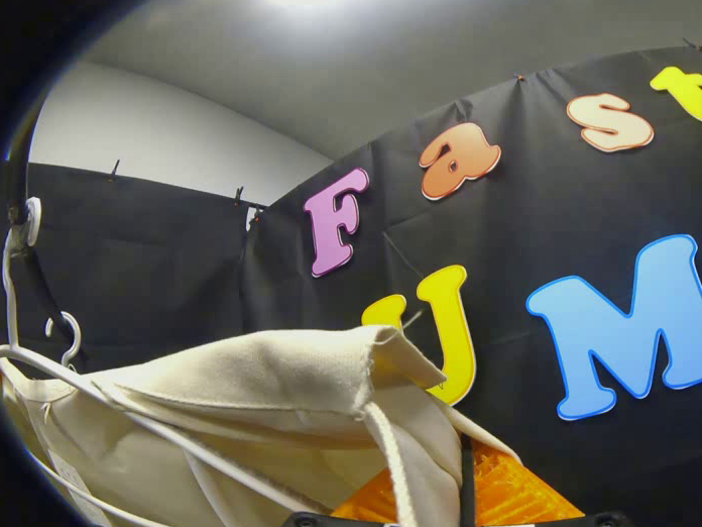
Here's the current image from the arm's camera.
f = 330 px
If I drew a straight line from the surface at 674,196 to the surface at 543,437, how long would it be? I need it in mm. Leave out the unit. 578
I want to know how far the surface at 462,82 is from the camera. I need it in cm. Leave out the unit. 169.1
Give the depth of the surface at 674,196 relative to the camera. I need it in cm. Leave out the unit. 35.9
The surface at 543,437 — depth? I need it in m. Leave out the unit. 0.405
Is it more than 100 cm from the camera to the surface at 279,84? Yes
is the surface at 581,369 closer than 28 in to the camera Yes
